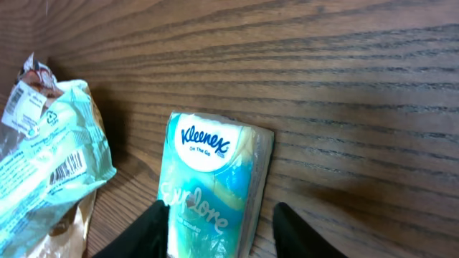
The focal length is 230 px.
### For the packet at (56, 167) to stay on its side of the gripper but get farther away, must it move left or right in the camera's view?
left

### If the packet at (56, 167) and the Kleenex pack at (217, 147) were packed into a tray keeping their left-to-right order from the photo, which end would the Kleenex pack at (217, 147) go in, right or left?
right

